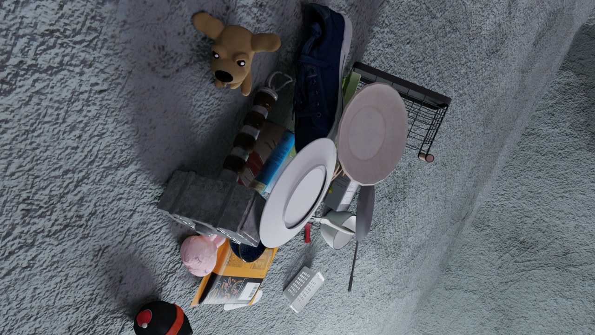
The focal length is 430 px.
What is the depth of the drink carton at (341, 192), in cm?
115.6
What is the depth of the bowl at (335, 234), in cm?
121.7
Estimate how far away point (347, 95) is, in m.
0.801
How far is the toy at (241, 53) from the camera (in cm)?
66.4
